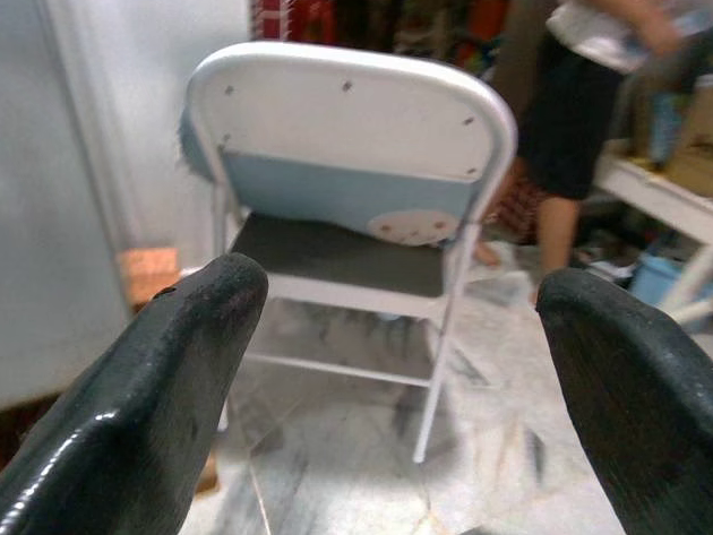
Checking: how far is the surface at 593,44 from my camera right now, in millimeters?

That's 1108 millimeters.

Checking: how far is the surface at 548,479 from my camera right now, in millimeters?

That's 934 millimeters.

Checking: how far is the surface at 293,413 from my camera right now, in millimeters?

That's 979 millimeters.

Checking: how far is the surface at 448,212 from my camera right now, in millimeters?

That's 705 millimeters.

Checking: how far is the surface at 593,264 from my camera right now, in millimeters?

That's 1451 millimeters.

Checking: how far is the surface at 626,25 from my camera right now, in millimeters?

That's 1055 millimeters.

